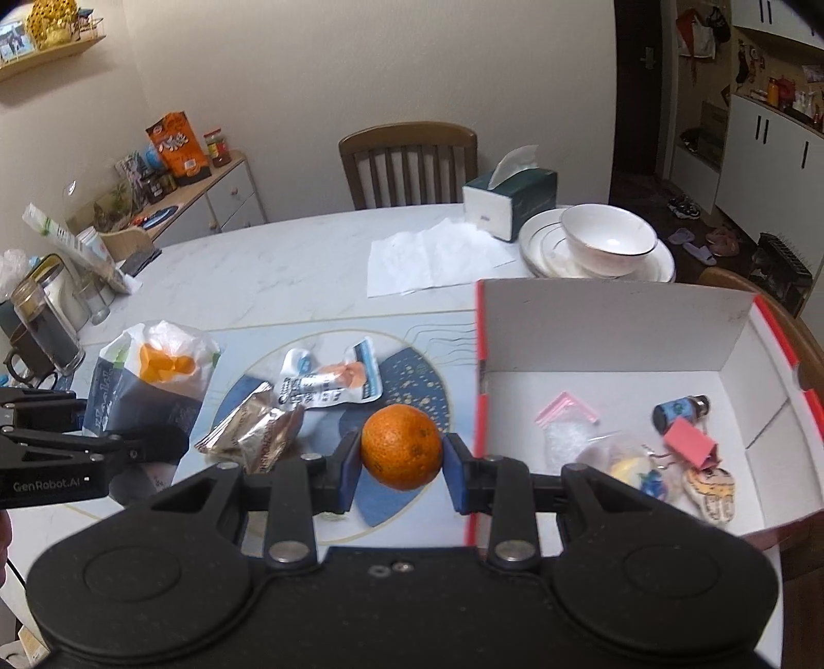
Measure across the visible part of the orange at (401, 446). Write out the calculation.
Actual size: about 3.3 cm
Edges: (401, 404), (401, 490)
Size in pixels = 490 - 404 = 86 px
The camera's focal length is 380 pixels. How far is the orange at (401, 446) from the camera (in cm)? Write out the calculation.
Depth = focal length * actual size / size in pixels = 380 * 3.3 / 86 = 14.6 cm
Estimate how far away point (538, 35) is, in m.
0.81
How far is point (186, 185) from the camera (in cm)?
103.0
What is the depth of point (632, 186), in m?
2.29
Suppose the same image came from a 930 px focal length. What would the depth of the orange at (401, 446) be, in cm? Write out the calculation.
Depth = focal length * actual size / size in pixels = 930 * 3.3 / 86 = 35.7 cm
